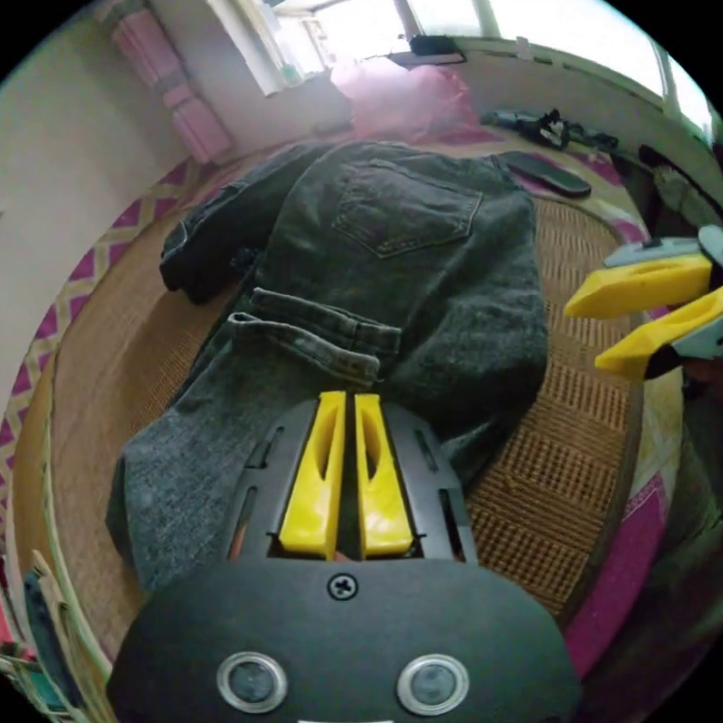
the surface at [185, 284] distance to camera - 14in
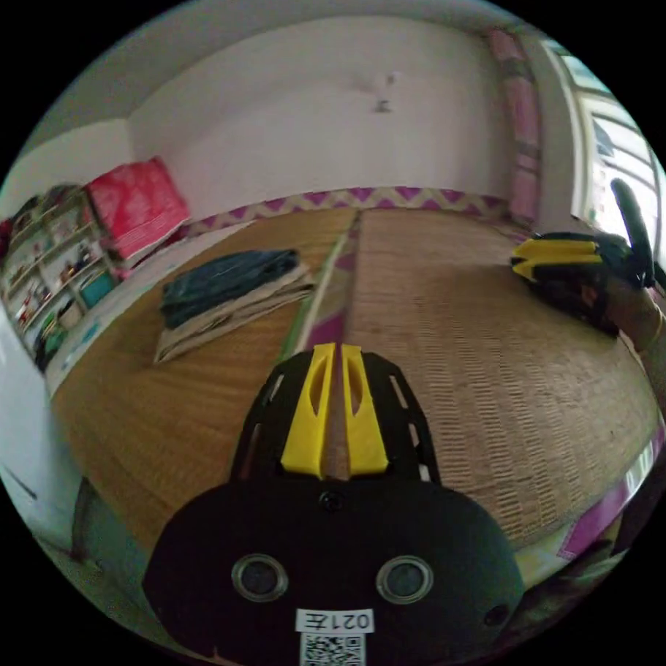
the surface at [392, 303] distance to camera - 19in
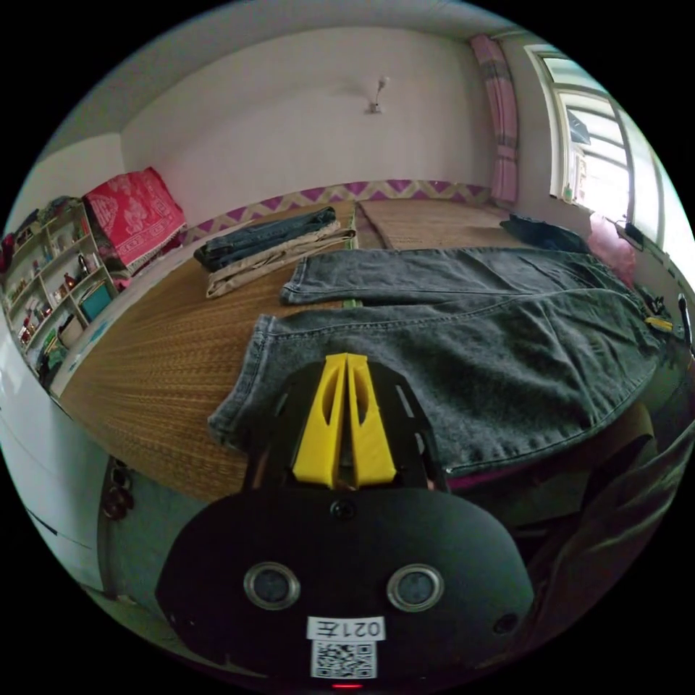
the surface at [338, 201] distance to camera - 64in
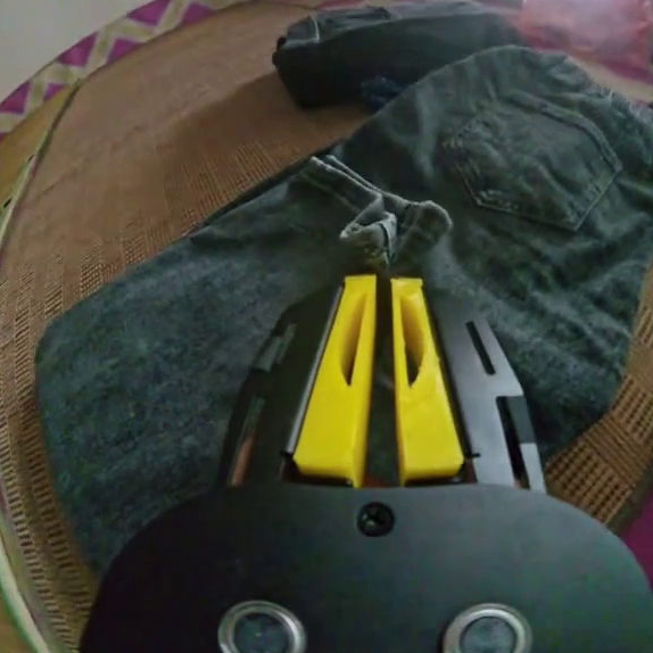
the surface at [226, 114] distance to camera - 17in
